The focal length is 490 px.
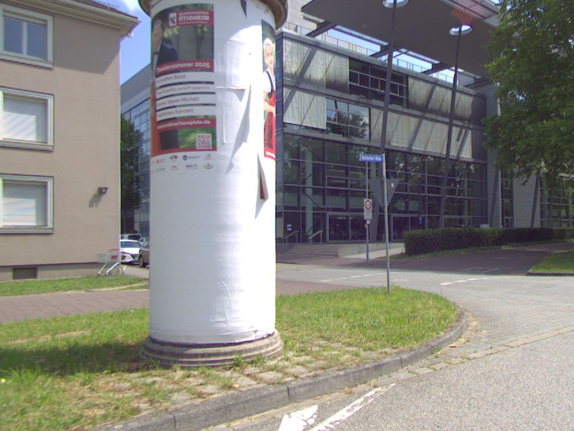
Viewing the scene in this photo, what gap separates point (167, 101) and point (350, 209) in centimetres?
3728

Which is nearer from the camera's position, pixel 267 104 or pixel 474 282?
pixel 267 104

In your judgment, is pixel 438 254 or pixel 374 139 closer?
pixel 438 254

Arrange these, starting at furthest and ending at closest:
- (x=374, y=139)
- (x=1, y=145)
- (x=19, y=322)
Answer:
(x=374, y=139)
(x=1, y=145)
(x=19, y=322)

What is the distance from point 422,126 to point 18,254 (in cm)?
3833

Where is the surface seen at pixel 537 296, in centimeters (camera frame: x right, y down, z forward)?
(585, 182, 1087)

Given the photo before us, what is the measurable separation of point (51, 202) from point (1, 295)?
7376mm

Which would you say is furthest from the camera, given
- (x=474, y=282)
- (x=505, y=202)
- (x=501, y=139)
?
(x=505, y=202)

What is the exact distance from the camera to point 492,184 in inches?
2112

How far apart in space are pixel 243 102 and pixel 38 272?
1670 centimetres

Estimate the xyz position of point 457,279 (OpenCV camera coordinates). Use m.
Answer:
(5.55, 2.00, 15.41)

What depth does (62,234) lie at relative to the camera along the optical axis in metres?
19.6

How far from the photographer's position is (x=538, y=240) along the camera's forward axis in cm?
3528

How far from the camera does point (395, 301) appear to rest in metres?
9.50

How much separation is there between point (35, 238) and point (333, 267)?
13.0m

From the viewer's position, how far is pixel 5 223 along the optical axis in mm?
18773

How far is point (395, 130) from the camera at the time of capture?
4540 cm

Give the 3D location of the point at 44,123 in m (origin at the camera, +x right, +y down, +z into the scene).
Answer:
(-9.06, -3.31, 19.55)

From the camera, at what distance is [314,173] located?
62891mm

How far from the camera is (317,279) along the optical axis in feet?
58.8

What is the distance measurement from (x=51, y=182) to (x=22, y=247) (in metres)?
2.51

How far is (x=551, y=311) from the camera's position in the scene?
8.57 m

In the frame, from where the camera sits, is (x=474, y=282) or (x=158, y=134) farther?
(x=474, y=282)
